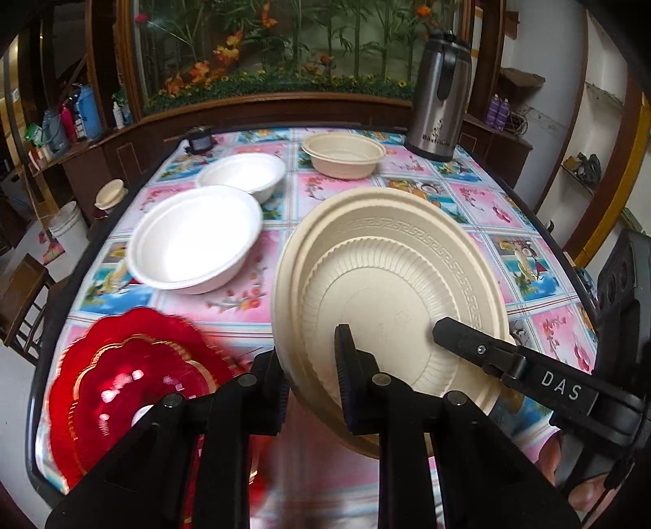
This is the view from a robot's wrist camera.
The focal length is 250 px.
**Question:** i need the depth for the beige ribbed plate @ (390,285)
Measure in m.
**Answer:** About 0.159 m.

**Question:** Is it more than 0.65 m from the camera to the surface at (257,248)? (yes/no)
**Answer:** No.

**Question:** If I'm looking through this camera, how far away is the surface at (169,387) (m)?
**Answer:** About 0.167 m.

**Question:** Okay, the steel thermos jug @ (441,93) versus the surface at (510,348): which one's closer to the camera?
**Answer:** The surface at (510,348).

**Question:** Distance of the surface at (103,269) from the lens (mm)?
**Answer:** About 259 mm.

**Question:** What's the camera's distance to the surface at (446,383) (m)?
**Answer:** About 0.127 m.

